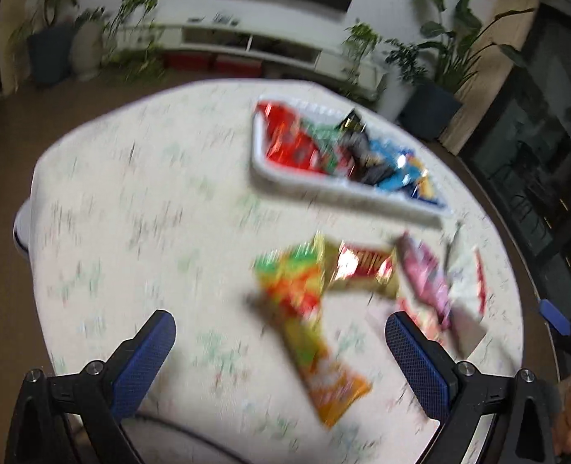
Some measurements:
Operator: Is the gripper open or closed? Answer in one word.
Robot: Open
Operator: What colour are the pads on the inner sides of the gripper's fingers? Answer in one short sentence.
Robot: The pads are dark blue.
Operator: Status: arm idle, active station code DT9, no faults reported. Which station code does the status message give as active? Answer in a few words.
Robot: Station code DT9
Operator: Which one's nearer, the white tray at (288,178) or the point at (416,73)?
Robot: white tray at (288,178)
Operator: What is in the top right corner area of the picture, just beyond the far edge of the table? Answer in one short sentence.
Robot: It is a leafy green plant in a dark pot.
